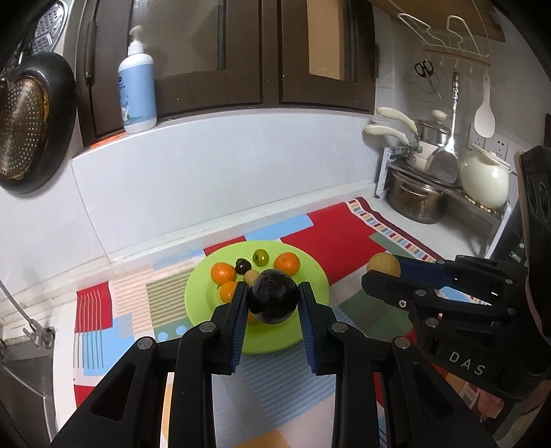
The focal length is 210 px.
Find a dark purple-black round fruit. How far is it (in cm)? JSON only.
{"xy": [273, 297], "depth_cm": 10.3}
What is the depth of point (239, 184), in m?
0.385
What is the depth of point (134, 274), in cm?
32.0
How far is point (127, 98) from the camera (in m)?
0.210
